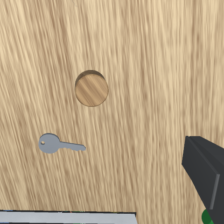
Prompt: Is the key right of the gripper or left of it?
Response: left

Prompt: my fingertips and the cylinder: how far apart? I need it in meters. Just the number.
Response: 0.098

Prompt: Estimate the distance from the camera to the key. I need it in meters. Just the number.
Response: 0.245

